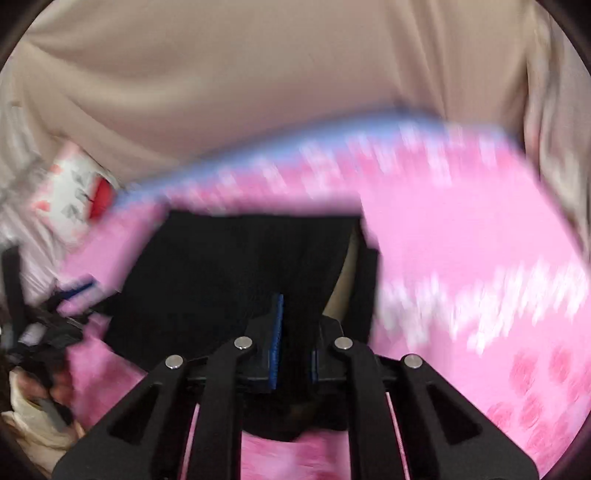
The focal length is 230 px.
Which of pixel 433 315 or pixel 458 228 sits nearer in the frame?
pixel 433 315

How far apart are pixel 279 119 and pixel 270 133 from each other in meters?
0.051

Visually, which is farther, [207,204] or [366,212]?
[207,204]

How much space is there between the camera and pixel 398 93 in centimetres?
32.8

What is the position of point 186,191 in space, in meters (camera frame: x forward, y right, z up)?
(0.489, -0.255, 0.118)

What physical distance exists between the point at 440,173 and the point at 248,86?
1.117 ft

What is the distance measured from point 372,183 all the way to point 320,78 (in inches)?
8.08

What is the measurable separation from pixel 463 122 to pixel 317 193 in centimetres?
33.8

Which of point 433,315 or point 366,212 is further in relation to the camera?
point 366,212

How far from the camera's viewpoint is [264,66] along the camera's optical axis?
289 mm

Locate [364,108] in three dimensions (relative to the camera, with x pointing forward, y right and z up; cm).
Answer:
(37.5, 13.9, 25.9)

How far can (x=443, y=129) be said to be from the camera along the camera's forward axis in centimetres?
31.8

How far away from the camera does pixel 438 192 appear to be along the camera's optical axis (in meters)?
0.249

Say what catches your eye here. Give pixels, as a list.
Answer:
- pants (222, 266)

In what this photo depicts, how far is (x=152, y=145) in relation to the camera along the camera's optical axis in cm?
48.4

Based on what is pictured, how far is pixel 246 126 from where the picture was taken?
1.386 ft

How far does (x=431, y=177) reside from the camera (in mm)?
268

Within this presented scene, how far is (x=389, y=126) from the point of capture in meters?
0.366
